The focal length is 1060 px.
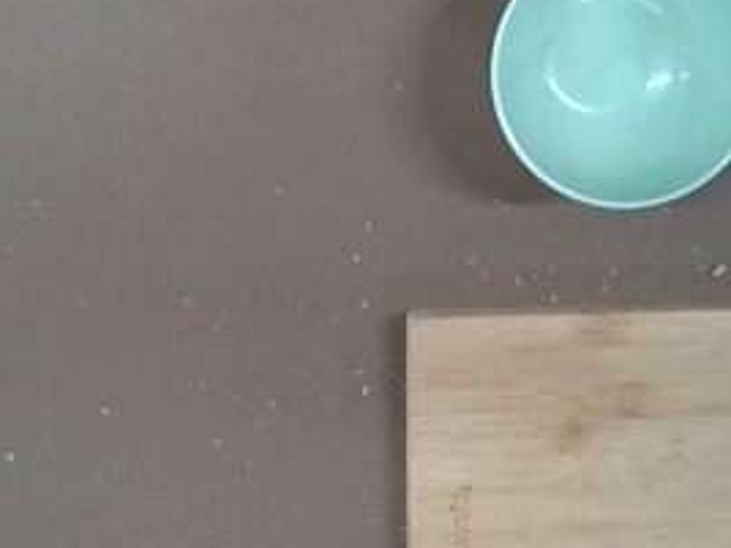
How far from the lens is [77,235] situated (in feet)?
1.67

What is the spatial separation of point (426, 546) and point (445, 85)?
0.756 ft

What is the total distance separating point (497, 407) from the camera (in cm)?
52.4

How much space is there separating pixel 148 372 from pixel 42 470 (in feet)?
0.25

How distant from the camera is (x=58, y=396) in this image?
530 mm

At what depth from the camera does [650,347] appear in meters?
0.52

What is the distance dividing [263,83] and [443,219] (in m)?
0.11

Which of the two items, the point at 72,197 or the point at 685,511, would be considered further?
the point at 685,511

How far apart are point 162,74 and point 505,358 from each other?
213mm

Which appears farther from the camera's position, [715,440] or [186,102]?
[715,440]

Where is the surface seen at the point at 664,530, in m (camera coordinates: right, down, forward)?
(0.150, 0.129, 0.543)

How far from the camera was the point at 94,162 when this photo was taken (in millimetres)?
501

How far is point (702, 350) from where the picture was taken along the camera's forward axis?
0.52 meters

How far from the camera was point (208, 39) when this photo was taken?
1.600ft

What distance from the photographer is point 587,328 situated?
51.5 centimetres

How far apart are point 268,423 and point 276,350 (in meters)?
0.04

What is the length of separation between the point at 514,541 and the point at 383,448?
0.264 feet

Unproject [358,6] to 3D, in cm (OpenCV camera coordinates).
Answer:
(-0.3, -12.5, 48.6)

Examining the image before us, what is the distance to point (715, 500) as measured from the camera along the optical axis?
54.0cm

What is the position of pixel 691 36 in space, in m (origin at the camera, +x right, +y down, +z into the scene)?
(0.146, -0.106, 0.468)

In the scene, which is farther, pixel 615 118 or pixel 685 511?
pixel 685 511
